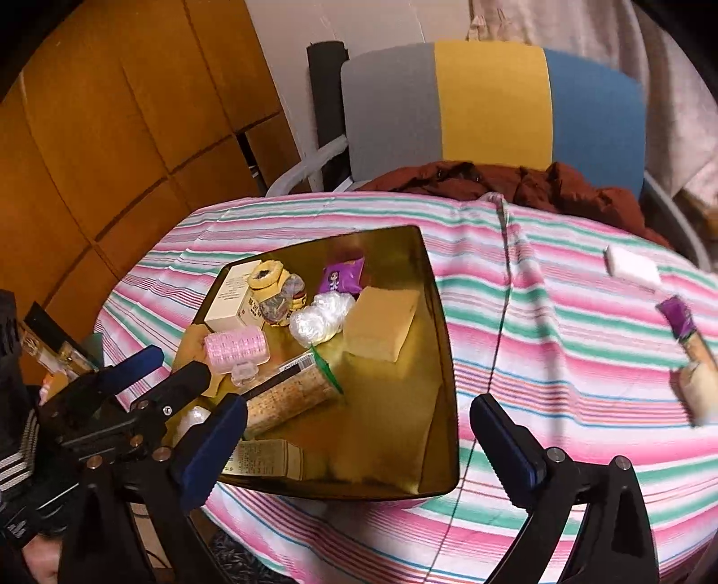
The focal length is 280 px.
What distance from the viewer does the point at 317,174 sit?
1265 mm

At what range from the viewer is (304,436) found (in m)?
0.228

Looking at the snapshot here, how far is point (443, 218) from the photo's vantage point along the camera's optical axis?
1.294 feet

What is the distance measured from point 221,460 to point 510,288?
301 mm

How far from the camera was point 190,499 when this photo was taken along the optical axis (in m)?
0.056

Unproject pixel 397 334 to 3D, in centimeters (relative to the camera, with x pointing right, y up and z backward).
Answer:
(3.4, -1.7, -23.7)

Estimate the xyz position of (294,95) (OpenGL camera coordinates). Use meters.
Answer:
(-0.330, 1.142, -1.073)

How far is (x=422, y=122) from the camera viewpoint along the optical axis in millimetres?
751

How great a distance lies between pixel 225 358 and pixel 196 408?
5.9 cm

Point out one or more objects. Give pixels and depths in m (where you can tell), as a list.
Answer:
- white block [633, 265]
- gold tray [404, 431]: 0.212 m
- purple-wrapped bar [677, 316]

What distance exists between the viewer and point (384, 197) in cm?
46.8

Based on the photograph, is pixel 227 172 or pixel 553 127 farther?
pixel 227 172

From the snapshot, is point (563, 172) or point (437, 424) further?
point (563, 172)

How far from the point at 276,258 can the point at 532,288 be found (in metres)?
0.314

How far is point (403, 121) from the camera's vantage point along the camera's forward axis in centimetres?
77.9

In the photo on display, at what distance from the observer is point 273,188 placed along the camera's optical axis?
0.724 m

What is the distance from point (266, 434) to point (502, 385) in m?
0.218
